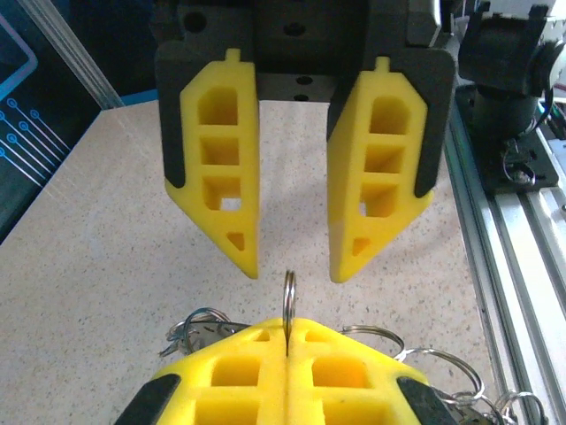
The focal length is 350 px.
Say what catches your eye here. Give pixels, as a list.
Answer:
- keyring (288, 297)

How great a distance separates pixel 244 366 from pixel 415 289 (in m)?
0.297

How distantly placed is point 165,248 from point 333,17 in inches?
16.35

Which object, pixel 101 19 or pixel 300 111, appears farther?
pixel 101 19

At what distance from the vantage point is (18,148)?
64.1cm

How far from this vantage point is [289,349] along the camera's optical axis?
0.241 ft

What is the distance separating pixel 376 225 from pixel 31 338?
50.1 centimetres

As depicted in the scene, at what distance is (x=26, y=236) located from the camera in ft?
1.880

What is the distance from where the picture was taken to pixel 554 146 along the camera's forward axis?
39.0cm

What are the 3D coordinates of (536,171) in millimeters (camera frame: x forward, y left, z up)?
(365, -272, 44)

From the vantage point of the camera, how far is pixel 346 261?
0.103 m

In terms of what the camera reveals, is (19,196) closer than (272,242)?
No

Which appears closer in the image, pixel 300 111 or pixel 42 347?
pixel 42 347

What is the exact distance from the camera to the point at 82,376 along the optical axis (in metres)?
0.375

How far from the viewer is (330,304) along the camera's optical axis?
0.347 m

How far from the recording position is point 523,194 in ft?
1.194

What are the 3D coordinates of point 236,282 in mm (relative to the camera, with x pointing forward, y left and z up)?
(397, 53, -80)

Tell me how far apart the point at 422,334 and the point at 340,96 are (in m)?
0.258
